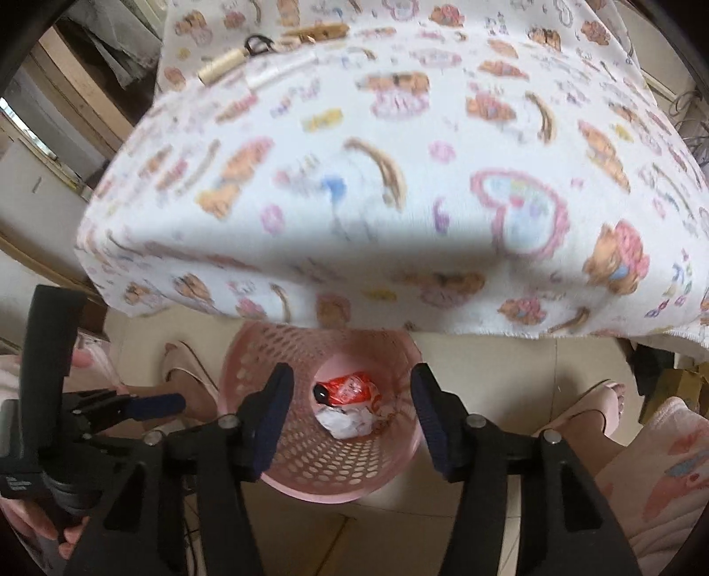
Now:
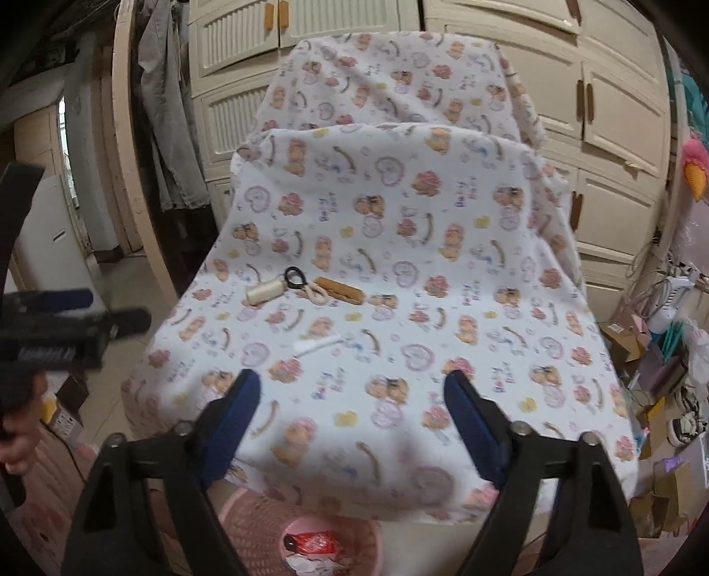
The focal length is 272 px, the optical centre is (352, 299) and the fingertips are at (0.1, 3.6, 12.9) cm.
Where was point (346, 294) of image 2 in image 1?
[324, 32]
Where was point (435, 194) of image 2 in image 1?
out of view
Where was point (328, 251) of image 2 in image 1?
[295, 5]
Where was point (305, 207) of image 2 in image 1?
out of view
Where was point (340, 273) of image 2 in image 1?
[314, 22]
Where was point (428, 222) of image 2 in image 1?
out of view
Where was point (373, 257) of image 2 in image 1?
out of view
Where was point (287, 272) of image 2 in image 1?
[248, 42]
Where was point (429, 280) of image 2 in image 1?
[434, 10]
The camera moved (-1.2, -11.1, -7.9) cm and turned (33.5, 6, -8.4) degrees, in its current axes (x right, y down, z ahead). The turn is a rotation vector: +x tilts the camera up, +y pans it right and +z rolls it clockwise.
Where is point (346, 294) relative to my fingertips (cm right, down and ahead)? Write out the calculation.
Same point in image 1: (324, 32)
Lens distortion: too large to triangulate
Depth by eye ≈ 32.9 cm
Right of the camera = (x − centre x) × depth / focal length = (346 − 352) × 32.9 / 272 = -0.7 cm
Down from the camera = (y − centre y) × depth / focal length = (294 − 299) × 32.9 / 272 = -0.6 cm
From the fingertips = (right, down, depth) − fingertips = (-0.7, -0.6, 32.9) − (0.1, 3.6, 12.9) = (-0.8, -4.2, 20.0) cm
Would closing now pinch that exact spot? no
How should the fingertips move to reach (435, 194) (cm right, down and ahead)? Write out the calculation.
Same point in image 1: out of view, so can't triangulate
Depth by eye ≈ 27.8 cm
Right of the camera ≈ 9.2 cm
Down from the camera ≈ -11.7 cm
From the fingertips = (right, down, depth) − fingertips = (9.2, -11.7, 27.8) − (0.1, 3.6, 12.9) = (9.1, -15.3, 14.9) cm
Would closing now pinch that exact spot? no
